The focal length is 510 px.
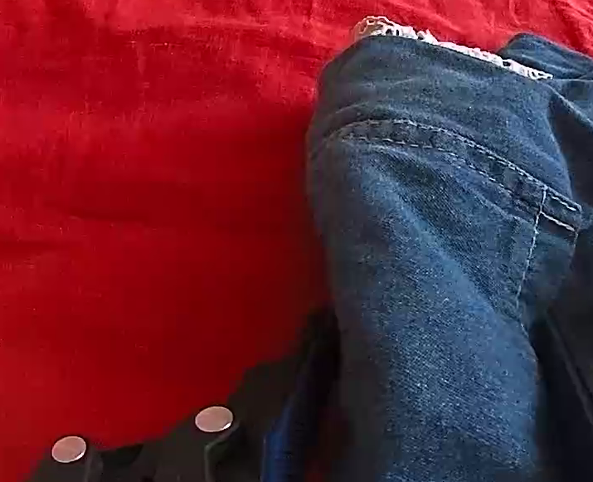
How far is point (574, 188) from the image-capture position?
0.112 metres

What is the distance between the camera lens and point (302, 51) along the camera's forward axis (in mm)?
183

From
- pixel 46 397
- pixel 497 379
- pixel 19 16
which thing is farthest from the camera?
pixel 19 16

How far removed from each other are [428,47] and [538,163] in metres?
0.047

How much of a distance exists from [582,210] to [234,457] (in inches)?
3.65

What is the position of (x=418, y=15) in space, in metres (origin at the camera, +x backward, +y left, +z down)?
(-0.205, -0.050, -0.100)

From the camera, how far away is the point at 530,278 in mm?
95

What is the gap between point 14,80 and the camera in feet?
0.569

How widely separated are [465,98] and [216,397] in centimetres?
9.7

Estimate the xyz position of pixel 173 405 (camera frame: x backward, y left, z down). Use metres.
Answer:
(-0.122, 0.033, 0.041)

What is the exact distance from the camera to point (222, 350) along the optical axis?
0.130 meters

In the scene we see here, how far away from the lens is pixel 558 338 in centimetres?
8.5

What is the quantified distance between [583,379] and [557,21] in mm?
215

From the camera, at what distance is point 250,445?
77 millimetres

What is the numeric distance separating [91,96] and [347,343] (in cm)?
13.8

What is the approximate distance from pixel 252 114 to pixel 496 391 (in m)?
0.123

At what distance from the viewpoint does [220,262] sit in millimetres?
143

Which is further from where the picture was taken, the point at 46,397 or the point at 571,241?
the point at 46,397

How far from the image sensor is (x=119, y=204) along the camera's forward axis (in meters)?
0.154

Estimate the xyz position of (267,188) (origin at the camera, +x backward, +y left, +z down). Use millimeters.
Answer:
(-155, 9, -16)

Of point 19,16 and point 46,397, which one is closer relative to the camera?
point 46,397

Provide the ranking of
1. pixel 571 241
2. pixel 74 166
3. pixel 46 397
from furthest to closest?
1. pixel 74 166
2. pixel 46 397
3. pixel 571 241

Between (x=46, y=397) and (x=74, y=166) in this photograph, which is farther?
(x=74, y=166)
